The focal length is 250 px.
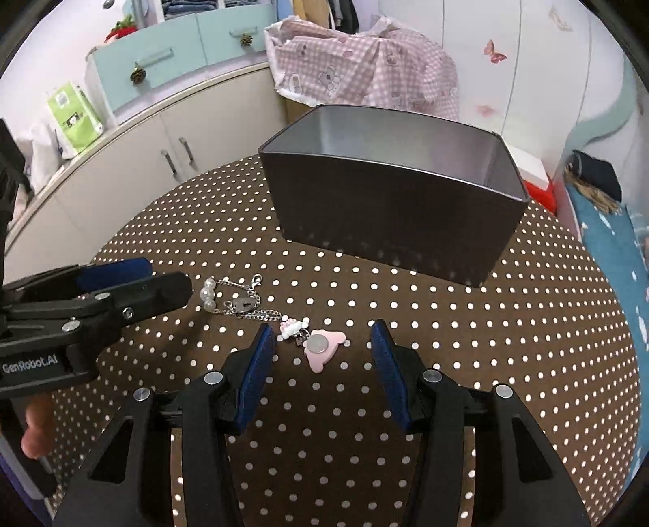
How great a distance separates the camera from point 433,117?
145mm

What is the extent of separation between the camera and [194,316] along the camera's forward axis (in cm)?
14.4

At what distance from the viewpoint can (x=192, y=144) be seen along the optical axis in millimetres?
657

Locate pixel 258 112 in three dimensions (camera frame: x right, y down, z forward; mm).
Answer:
(-228, -596, 796)

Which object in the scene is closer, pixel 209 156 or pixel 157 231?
pixel 157 231

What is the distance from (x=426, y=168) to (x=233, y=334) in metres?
0.187

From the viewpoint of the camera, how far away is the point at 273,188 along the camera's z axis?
141mm

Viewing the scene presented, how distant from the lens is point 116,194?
518mm

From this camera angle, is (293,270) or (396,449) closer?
(396,449)

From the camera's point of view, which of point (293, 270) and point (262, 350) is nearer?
point (262, 350)

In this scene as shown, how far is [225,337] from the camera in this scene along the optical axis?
0.134 m

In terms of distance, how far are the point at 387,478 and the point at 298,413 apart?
0.177 ft

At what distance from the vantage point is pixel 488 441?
4.8 centimetres

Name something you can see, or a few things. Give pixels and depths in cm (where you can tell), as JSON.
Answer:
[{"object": "pink charm", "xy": [323, 350], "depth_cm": 11.7}, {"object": "chain", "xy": [243, 310]}, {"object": "tin", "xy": [398, 219], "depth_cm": 12.3}, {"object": "dotted tablecloth", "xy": [527, 365]}]

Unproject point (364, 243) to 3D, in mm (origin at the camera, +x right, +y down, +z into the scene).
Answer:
(27, -16, 148)

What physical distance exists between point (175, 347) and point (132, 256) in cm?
12.0

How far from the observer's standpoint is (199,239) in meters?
0.188

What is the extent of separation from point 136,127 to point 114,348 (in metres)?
0.680
